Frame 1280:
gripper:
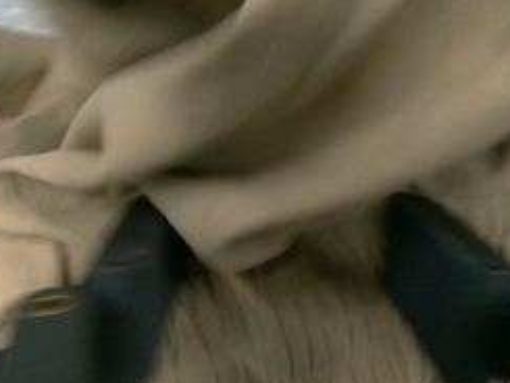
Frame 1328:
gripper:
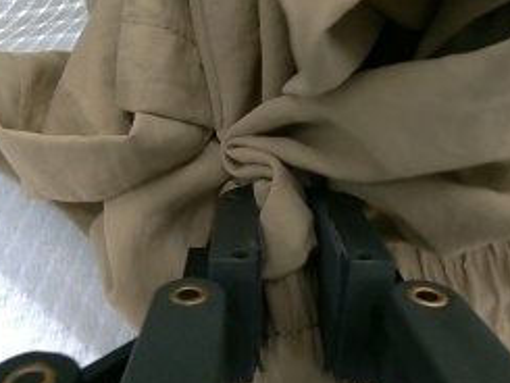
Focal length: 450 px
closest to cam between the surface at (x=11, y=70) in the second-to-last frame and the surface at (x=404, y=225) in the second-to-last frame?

surface at (x=404, y=225) in the second-to-last frame

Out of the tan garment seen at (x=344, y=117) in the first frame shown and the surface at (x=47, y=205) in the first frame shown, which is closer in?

tan garment seen at (x=344, y=117) in the first frame shown

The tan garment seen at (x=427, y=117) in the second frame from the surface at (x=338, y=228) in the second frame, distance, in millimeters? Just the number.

24

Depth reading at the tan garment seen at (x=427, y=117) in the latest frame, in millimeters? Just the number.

77

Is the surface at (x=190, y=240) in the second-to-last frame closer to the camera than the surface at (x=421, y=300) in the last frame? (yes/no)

no

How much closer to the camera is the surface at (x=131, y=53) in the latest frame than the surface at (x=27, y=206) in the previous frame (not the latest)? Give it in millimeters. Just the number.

34

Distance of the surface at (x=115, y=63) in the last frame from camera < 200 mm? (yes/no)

yes

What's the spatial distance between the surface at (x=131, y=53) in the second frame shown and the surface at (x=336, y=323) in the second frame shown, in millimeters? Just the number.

64

